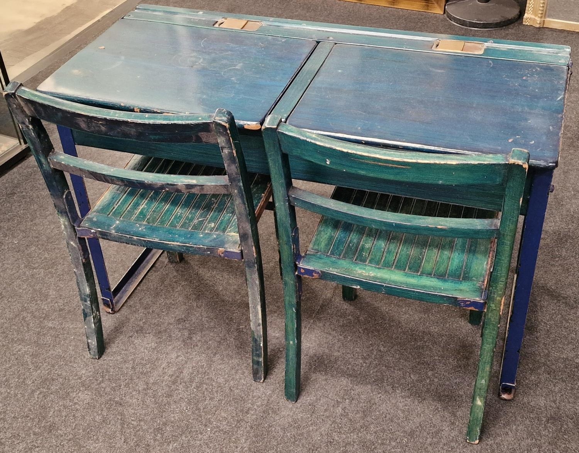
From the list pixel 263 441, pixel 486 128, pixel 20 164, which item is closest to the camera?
pixel 486 128

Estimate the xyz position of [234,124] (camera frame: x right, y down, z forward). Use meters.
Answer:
(-0.11, -0.20, 1.24)

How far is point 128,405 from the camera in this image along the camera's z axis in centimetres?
169

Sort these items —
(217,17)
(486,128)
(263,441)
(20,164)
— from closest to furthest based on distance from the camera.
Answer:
(486,128) < (263,441) < (217,17) < (20,164)

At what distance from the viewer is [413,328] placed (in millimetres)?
1845

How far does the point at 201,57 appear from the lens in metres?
1.68

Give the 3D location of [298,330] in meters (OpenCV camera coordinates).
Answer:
(0.02, 0.25, 1.57)

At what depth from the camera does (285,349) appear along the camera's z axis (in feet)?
5.42

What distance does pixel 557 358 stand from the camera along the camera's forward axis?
1.73 meters

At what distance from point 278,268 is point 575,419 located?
0.94 metres

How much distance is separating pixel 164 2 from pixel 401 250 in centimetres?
287

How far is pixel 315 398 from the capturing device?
1.68m

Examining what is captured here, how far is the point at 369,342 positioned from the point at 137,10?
3.96 ft

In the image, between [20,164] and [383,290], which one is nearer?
[383,290]

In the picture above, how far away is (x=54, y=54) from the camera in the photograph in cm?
334

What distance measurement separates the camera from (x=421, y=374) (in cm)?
172

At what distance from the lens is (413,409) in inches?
64.6

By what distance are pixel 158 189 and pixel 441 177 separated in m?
0.62

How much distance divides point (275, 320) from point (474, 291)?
0.72 meters

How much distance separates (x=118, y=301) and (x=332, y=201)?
0.95 meters

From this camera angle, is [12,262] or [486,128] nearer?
[486,128]

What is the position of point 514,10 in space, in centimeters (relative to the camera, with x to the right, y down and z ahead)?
(117, -113, 336)
